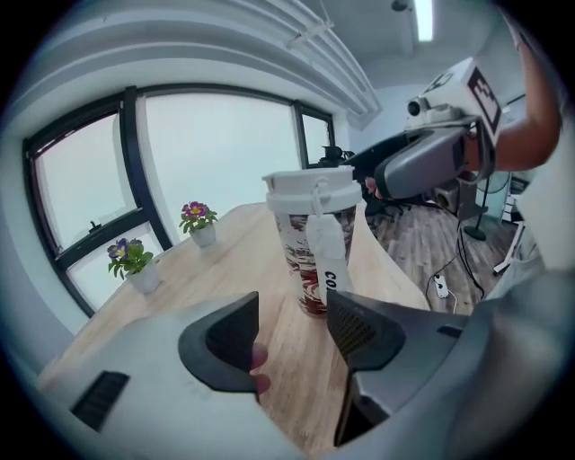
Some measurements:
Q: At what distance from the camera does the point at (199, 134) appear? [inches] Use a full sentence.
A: Looking through the camera, the point at (199, 134) is about 32.8 in away.
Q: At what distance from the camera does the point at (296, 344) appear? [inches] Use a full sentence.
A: Looking through the camera, the point at (296, 344) is about 5.8 in away.
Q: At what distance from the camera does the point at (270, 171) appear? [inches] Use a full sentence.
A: Looking through the camera, the point at (270, 171) is about 55.3 in away.
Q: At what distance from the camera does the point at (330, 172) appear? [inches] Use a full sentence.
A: Looking through the camera, the point at (330, 172) is about 3.5 in away.
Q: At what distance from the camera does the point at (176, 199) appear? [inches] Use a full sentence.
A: Looking through the camera, the point at (176, 199) is about 33.2 in away.
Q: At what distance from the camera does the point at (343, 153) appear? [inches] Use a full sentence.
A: Looking through the camera, the point at (343, 153) is about 74.3 in away.
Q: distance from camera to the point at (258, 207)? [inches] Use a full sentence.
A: The point at (258, 207) appears at a camera distance of 30.7 in.
